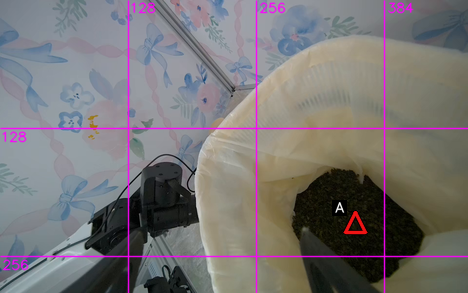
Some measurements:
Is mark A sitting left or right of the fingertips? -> right
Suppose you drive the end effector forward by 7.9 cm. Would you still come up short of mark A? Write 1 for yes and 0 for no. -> 1
